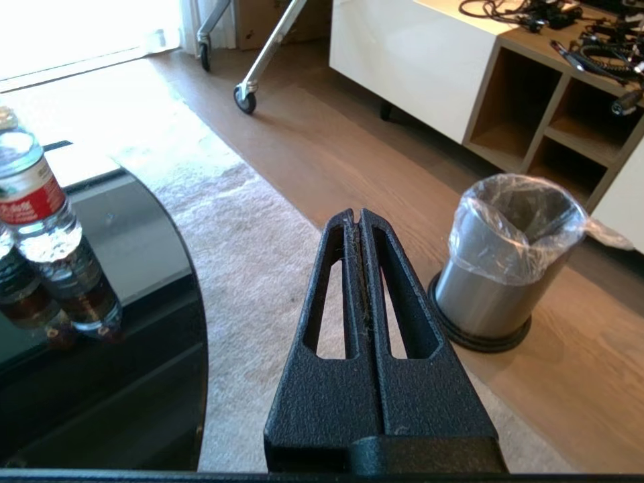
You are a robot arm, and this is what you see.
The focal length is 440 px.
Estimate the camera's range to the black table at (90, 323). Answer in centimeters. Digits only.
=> 42.2
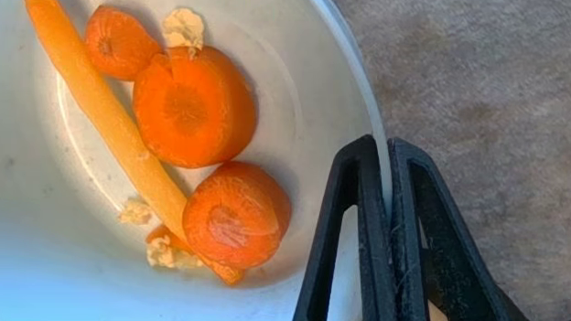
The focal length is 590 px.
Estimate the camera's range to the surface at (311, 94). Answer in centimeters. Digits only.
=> 14.6
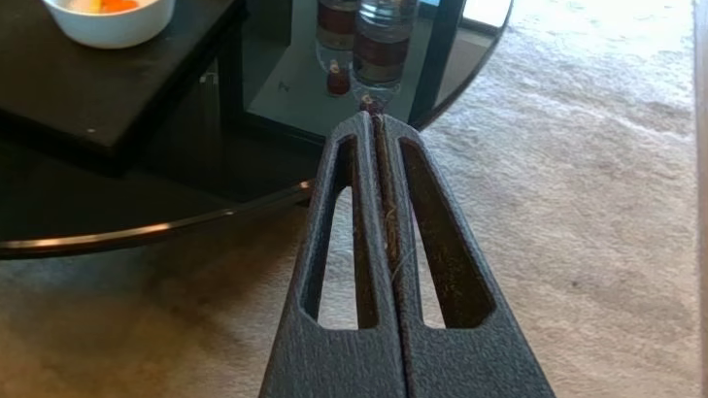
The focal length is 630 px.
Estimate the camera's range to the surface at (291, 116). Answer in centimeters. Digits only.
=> 51.5
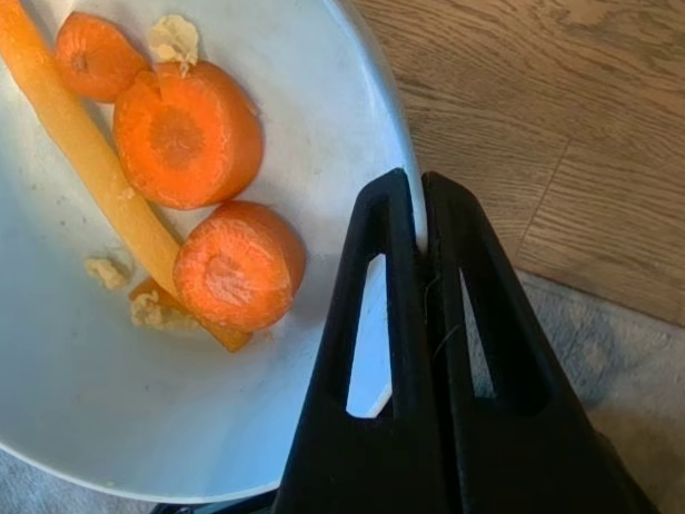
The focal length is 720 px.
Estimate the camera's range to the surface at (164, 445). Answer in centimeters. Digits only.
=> 15.1
